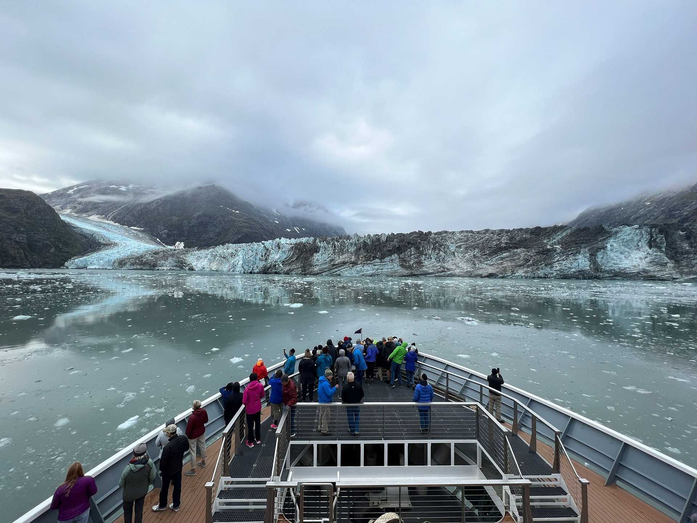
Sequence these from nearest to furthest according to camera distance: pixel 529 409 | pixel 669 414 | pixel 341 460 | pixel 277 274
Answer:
pixel 529 409, pixel 341 460, pixel 669 414, pixel 277 274

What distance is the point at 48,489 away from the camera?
5543 mm

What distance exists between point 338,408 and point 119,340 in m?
15.8

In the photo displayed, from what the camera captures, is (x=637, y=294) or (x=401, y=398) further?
(x=637, y=294)

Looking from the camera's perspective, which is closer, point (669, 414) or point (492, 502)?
point (492, 502)

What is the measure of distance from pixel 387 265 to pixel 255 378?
6234 cm

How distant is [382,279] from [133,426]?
5552 cm

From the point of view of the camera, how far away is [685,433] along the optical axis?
7.60 m

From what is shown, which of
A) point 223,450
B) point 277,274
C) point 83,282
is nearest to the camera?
point 223,450

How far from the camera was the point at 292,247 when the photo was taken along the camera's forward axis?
71.0m

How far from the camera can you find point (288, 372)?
24.0 ft

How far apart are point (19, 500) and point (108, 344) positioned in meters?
11.9

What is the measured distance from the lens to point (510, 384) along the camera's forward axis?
10336mm

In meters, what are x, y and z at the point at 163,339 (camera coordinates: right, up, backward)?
(-10.15, -4.25, -16.30)

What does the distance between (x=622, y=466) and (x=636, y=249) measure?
67.9 m

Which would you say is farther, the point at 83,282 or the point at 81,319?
the point at 83,282

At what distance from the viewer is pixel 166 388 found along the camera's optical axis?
10.1 metres

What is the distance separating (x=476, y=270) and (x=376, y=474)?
64389mm

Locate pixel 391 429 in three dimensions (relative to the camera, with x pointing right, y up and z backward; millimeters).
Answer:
(843, -3311, -5867)

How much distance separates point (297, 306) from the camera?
93.0 feet

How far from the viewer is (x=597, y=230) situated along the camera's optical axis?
56.6 metres

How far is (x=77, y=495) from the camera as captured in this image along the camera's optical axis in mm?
3297

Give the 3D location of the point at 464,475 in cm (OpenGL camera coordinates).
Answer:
(229, -423, -586)
